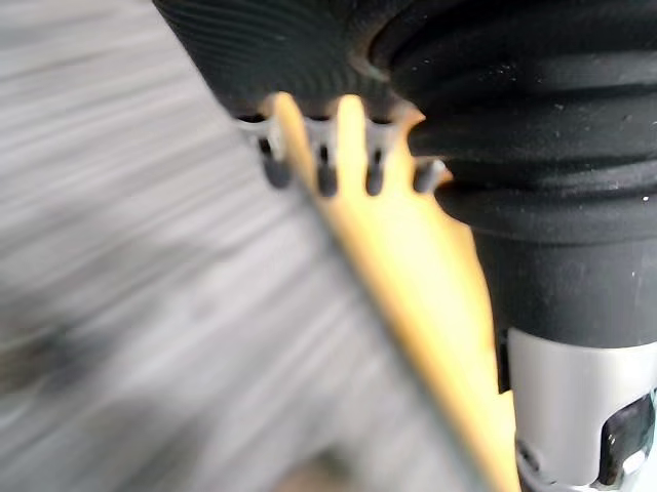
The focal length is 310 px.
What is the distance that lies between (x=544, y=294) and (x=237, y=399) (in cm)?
54.6

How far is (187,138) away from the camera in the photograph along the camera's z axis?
552mm

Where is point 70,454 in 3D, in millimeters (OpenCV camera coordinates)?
(-334, 249, 383)

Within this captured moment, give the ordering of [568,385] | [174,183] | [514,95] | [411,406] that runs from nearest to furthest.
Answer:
[514,95], [568,385], [174,183], [411,406]

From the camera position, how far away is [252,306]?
56.7 cm

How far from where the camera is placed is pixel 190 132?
21.93 inches

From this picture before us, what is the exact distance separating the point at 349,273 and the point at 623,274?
0.662 m

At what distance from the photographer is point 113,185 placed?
0.472 meters

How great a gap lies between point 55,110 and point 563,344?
2.089 feet

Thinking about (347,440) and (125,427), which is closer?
(125,427)

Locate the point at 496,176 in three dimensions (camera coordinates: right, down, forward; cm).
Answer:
(3.5, -1.7, 6.9)

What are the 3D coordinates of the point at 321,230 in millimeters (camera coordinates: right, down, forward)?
(-37, -56, 696)

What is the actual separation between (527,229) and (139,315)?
20.61 inches

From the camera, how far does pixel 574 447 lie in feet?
0.286

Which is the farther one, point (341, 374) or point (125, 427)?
point (341, 374)

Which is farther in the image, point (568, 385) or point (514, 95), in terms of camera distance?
point (568, 385)

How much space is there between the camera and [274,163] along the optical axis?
154mm

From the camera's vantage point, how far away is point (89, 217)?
17.56 inches

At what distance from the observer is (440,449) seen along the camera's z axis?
805 mm

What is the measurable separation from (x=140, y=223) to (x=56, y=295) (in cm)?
14.1

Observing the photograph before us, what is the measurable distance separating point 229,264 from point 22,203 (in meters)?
0.280

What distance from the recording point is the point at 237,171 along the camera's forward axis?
1.966 ft

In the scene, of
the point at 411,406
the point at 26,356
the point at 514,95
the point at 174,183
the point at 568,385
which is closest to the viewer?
the point at 514,95
